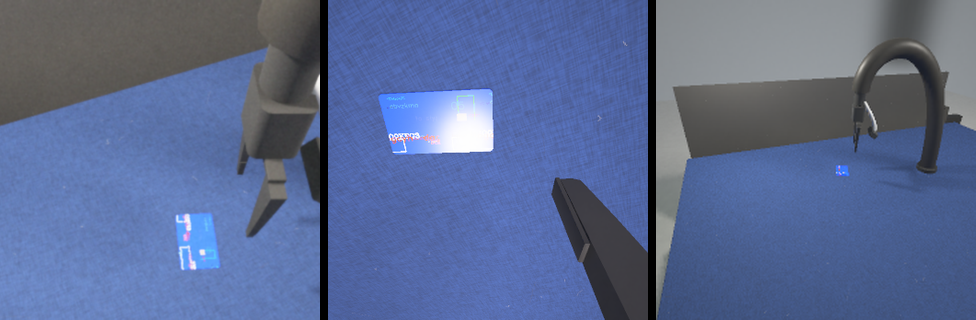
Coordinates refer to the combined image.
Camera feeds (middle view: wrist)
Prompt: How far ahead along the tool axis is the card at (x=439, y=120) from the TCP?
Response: 129 mm in the pointing direction.

